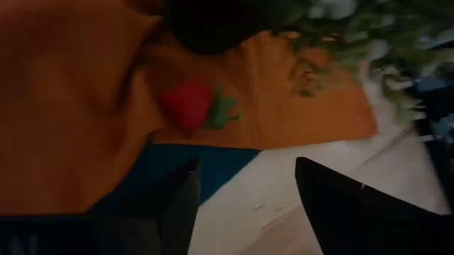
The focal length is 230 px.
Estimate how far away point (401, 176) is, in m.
0.352
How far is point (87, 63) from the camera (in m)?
0.122
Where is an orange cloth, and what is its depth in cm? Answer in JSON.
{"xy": [90, 59], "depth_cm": 12.3}
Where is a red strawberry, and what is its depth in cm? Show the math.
Position in the image: (188, 99)
Edges: (171, 116), (211, 90)
Span in the image = sqrt((211 - 171)^2 + (116 - 90)^2) = 48 px
Physical span: about 3.0 cm
Depth = focal length * physical span / span in the image = 230 * 3.0 / 48 = 14.4 cm
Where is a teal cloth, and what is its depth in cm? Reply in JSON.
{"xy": [163, 156], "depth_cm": 14.9}
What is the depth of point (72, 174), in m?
0.116
